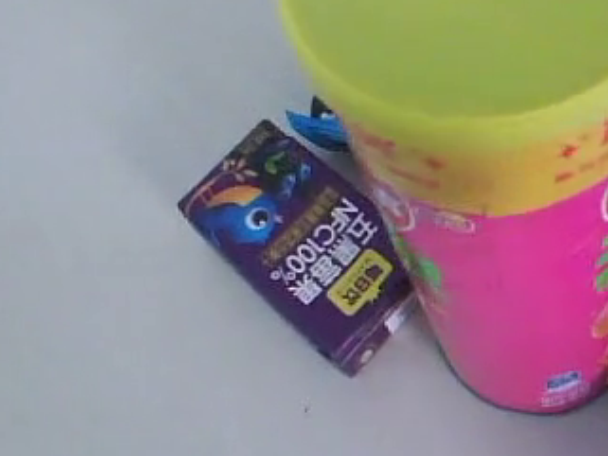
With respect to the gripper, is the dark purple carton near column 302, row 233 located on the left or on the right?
left
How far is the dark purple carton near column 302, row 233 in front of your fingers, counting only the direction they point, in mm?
205
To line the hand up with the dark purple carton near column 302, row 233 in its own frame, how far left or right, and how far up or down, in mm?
11 left and 77 down
